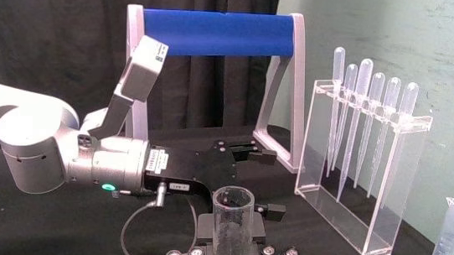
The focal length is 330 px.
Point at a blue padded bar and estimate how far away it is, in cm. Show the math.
Pixel: (191, 33)
Edges: (217, 54), (219, 13)
Size in pixels = sqrt((219 - 217)^2 + (54 - 13)^2) = 41 px
Physical size ≈ 6.6 cm
Depth = focal length * physical size / size in pixels = 330 * 6.6 / 41 = 53.1 cm
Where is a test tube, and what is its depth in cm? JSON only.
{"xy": [232, 200], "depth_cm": 14.6}
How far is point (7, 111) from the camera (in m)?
0.376
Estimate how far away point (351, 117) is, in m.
0.464
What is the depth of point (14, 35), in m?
1.137
